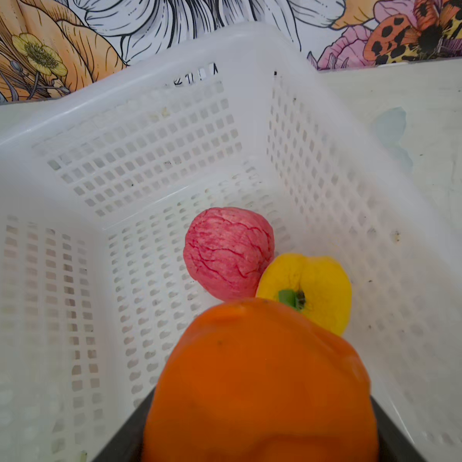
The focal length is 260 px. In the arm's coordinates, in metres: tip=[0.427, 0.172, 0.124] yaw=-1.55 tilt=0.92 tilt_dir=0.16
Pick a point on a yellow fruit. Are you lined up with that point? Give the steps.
Yellow fruit: pixel (312, 288)
Going straight down, the gripper lands at: (282, 382)
Gap right in the picture ≈ 0.025 m
Gap up in the picture ≈ 0.048 m
Picture right, in the arm's axes = (cos(yaw), sin(yaw)) = (cos(-1.55), sin(-1.55)) = (0.021, -1.000)
Picture up, in the arm's axes = (-sin(yaw), cos(yaw)) = (1.000, 0.021)
Move = gap right × picture right + gap up × picture up = 0.025 × (0.021, -1.000) + 0.048 × (1.000, 0.021) = (0.049, -0.024) m
New position = tip + move = (0.427, 0.172) + (0.049, -0.024) = (0.476, 0.148) m
Distance to move = √(0.049² + (-0.024)²) = 0.055 m
Lined up (within 0.02 m)? 0.055 ≥ 0.02, so no
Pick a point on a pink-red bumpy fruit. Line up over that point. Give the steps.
Pink-red bumpy fruit: pixel (228, 252)
Going straight down, the gripper lands at: (282, 382)
Gap right in the picture ≈ -0.028 m
Gap up in the picture ≈ 0.077 m
Picture right, in the arm's axes = (cos(yaw), sin(yaw)) = (cos(-1.55), sin(-1.55)) = (0.021, -1.000)
Picture up, in the arm's axes = (-sin(yaw), cos(yaw)) = (1.000, 0.021)
Move = gap right × picture right + gap up × picture up = -0.028 × (0.021, -1.000) + 0.077 × (1.000, 0.021) = (0.076, 0.030) m
New position = tip + move = (0.427, 0.172) + (0.076, 0.030) = (0.503, 0.202) m
Distance to move = √(0.076² + 0.030²) = 0.082 m
Lined up before the move (within 0.02 m)? 0.082 ≥ 0.02, so no
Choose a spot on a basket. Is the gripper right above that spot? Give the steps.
Basket: pixel (143, 139)
Going straight down, the gripper lands at: (282, 382)
Gap right in the picture ≈ -0.120 m
Gap up in the picture ≈ 0.197 m
Picture right, in the arm's axes = (cos(yaw), sin(yaw)) = (cos(-1.55), sin(-1.55)) = (0.021, -1.000)
Picture up, in the arm's axes = (-sin(yaw), cos(yaw)) = (1.000, 0.021)
Move = gap right × picture right + gap up × picture up = -0.120 × (0.021, -1.000) + 0.197 × (1.000, 0.021) = (0.194, 0.124) m
New position = tip + move = (0.427, 0.172) + (0.194, 0.124) = (0.621, 0.296) m
Distance to move = √(0.194² + 0.124²) = 0.230 m
Lined up (within 0.02 m)? 0.230 ≥ 0.02, so no
